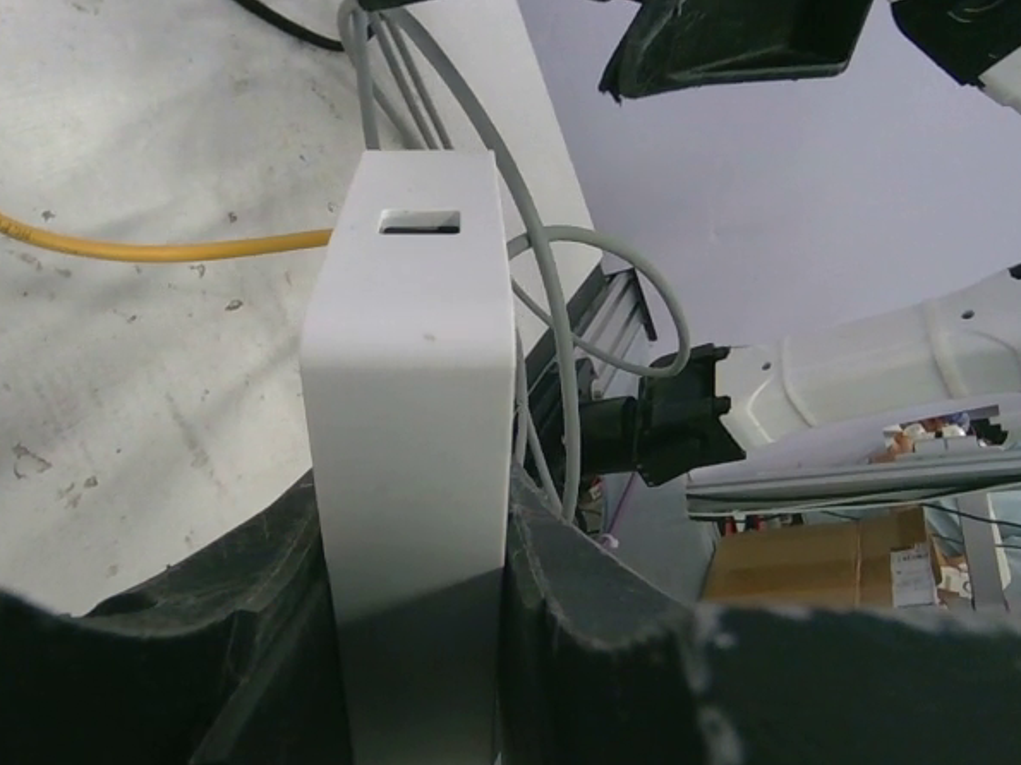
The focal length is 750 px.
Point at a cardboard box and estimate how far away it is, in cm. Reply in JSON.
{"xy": [862, 563], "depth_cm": 82.0}
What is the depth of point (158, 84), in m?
0.338
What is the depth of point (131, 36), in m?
0.329
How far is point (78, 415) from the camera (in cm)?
28.1
